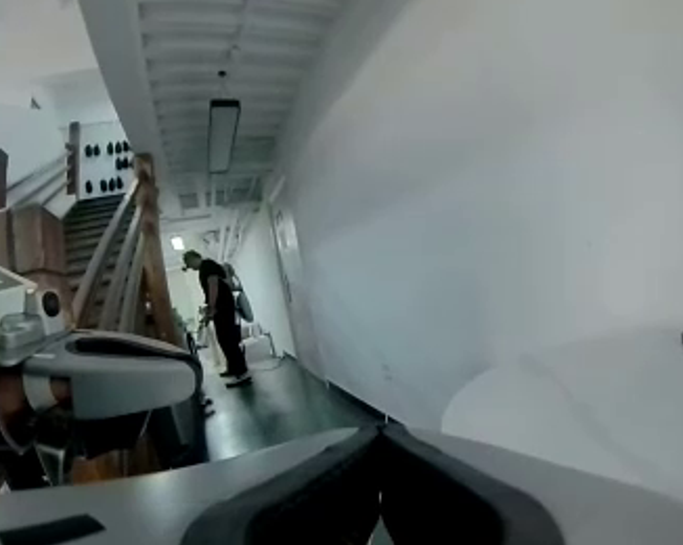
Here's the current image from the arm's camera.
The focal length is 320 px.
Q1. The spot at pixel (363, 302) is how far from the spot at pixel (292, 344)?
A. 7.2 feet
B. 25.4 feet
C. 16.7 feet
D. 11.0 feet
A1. A

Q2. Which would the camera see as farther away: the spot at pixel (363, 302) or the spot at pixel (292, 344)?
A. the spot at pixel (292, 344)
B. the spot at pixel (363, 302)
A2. A

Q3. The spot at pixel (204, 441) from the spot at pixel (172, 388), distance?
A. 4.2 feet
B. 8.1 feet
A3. B

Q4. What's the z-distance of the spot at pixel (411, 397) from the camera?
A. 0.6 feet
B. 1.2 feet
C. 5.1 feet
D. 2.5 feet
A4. C

